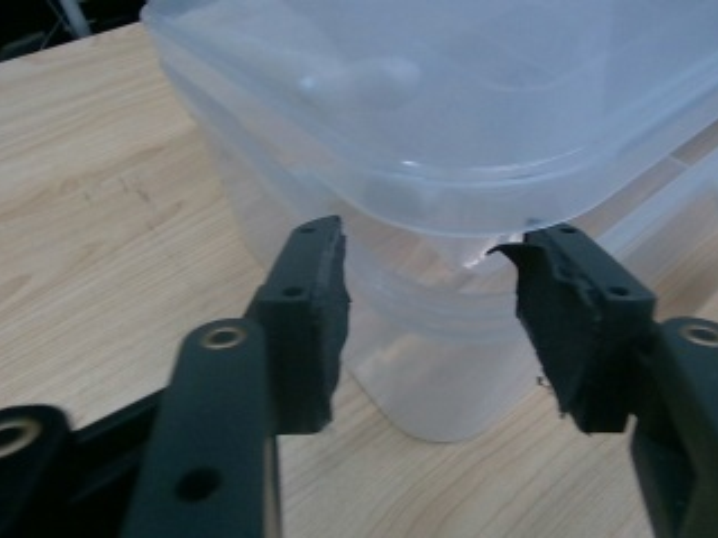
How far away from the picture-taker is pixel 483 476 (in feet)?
0.608

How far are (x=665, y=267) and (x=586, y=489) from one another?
4.98 inches

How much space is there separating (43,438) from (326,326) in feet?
0.135

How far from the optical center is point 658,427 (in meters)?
0.070

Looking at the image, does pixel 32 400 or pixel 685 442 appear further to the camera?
pixel 32 400

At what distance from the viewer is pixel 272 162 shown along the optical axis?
6.49 inches

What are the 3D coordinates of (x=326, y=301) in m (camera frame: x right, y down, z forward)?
(-0.005, 0.006, 0.085)

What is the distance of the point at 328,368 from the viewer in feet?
0.281

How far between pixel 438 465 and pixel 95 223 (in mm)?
227

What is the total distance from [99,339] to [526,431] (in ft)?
0.640

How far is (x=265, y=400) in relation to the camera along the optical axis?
0.217 feet

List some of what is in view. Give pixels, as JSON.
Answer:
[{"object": "lid", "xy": [463, 169]}]

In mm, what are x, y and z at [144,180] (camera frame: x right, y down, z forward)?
(-129, -54, 305)

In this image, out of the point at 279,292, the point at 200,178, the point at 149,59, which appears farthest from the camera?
the point at 149,59

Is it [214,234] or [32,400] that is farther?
[214,234]

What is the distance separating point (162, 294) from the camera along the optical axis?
250 millimetres

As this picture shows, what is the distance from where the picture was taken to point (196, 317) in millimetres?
239

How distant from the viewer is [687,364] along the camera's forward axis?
6.4 cm
